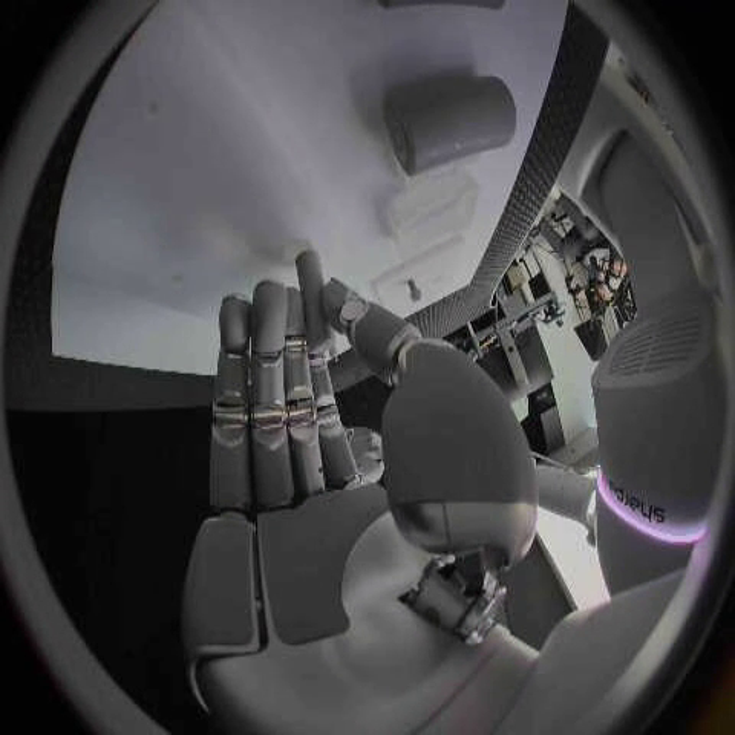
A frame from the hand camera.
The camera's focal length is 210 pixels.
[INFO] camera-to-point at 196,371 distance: 204 millimeters.
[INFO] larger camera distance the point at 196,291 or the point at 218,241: The point at 196,291.
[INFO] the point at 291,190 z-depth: 94 millimeters.
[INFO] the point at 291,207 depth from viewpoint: 104 millimeters.
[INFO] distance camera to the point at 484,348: 1176 millimeters.
